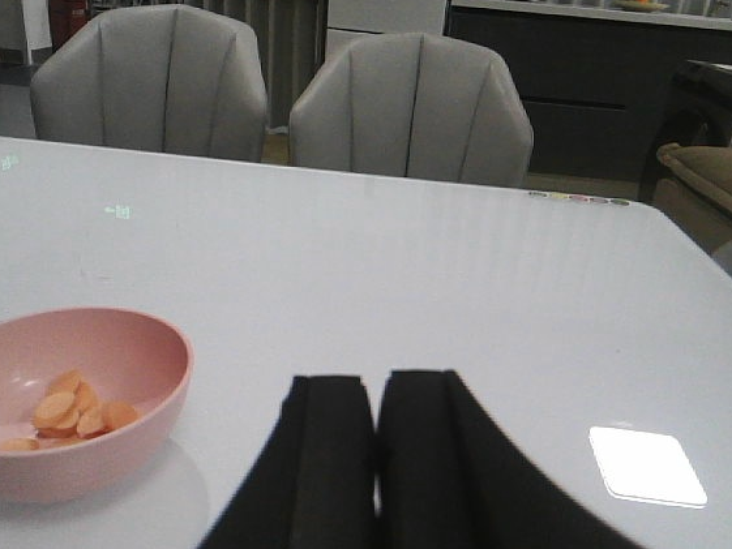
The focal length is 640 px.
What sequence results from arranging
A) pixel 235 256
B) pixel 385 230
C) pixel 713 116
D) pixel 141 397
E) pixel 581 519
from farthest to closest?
pixel 713 116, pixel 385 230, pixel 235 256, pixel 141 397, pixel 581 519

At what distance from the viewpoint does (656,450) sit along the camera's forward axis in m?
0.420

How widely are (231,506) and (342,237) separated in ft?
2.018

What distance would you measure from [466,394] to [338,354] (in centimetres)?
37.8

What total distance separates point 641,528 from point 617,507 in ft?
0.053

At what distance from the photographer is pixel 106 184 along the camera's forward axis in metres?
0.777

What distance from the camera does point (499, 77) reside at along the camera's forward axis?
4.087 ft

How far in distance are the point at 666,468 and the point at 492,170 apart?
2.923 ft

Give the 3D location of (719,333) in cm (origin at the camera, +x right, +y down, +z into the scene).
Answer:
(30.9, 5.1, 57.2)

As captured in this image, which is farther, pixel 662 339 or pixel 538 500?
pixel 662 339

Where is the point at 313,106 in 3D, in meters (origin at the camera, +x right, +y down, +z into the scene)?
(-0.101, -0.327, 1.234)

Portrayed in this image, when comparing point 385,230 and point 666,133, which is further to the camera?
point 666,133

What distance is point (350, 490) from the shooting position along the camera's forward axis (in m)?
0.091

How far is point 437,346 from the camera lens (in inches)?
20.10

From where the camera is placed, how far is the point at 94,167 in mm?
834

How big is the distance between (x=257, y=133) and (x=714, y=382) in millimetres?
974

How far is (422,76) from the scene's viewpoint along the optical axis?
1.308m

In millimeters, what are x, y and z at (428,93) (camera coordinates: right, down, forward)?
(128, -372, 1304)

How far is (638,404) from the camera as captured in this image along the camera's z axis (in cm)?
46.5

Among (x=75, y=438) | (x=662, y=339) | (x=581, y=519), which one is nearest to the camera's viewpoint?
(x=581, y=519)

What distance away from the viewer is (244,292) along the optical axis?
0.562 meters

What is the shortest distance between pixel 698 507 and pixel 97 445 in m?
0.327

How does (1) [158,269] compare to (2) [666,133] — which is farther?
(2) [666,133]
